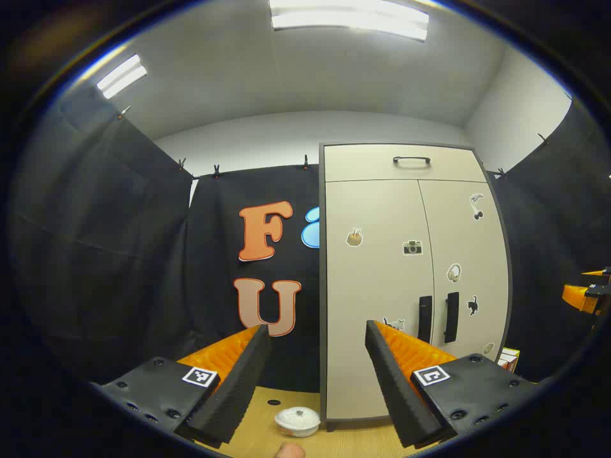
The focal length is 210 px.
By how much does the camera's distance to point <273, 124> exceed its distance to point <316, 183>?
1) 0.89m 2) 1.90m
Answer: 1
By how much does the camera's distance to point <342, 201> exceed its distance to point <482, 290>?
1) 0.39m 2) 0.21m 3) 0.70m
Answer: 2
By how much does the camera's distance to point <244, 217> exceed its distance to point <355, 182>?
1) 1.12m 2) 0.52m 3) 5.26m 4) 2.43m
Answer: 2
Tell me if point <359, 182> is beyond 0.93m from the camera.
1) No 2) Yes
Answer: 1
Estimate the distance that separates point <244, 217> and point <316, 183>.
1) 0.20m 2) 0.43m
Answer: 2
